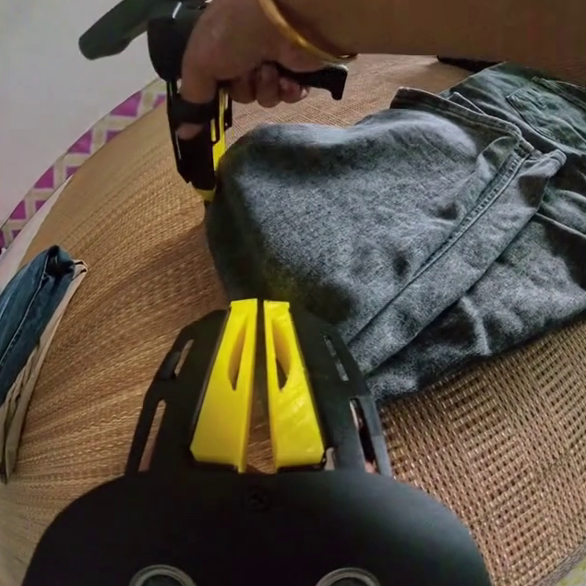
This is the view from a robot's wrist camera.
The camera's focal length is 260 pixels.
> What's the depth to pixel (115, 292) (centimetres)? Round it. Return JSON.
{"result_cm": 38}
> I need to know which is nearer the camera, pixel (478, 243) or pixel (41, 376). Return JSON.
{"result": "pixel (478, 243)"}
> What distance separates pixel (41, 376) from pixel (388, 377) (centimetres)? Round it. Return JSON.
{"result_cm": 61}
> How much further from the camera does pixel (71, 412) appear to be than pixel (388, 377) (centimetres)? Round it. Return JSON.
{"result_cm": 8}
